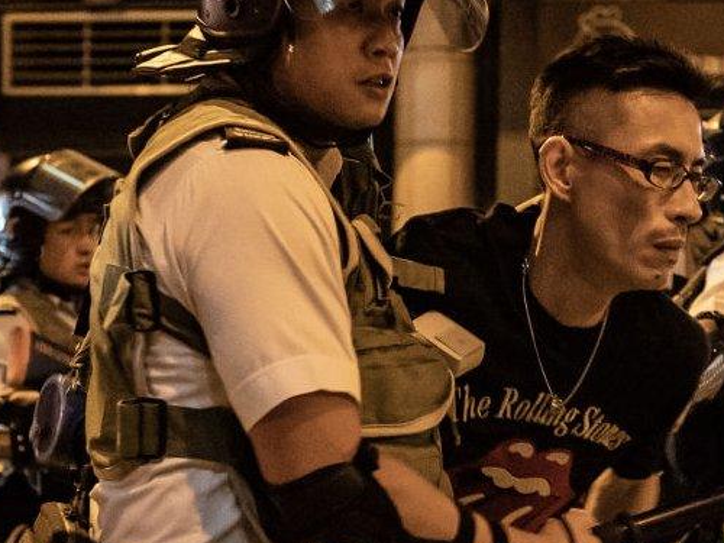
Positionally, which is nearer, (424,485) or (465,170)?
(424,485)

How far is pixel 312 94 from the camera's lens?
1975mm

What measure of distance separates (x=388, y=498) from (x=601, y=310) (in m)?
0.94

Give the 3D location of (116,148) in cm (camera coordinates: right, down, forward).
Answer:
(-221, -111, 1220)

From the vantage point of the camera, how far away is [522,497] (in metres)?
2.46

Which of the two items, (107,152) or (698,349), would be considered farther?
(107,152)

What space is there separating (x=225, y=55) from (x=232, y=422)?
1.83ft

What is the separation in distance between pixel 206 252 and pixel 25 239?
3291 mm

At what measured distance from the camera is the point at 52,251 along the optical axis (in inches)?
189

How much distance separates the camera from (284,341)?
5.42 feet

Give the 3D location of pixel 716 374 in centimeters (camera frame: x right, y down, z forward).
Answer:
(84, 25, 314)

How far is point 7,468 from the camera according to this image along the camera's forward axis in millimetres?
4586

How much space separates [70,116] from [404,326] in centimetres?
1076

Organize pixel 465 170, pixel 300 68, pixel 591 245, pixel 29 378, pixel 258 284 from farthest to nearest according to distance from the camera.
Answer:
1. pixel 465 170
2. pixel 29 378
3. pixel 591 245
4. pixel 300 68
5. pixel 258 284

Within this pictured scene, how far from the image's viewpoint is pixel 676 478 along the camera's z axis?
3.61 meters

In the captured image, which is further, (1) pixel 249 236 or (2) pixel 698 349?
(2) pixel 698 349

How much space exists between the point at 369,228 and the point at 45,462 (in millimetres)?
1055

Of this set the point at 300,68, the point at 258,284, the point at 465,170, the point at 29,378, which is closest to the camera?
the point at 258,284

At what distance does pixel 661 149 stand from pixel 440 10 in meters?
0.49

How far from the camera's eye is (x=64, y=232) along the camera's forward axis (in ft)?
15.8

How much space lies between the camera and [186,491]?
6.04 feet

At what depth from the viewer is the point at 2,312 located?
15.0 ft

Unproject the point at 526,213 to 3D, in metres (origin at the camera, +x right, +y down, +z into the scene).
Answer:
(0.33, -0.12, 2.69)
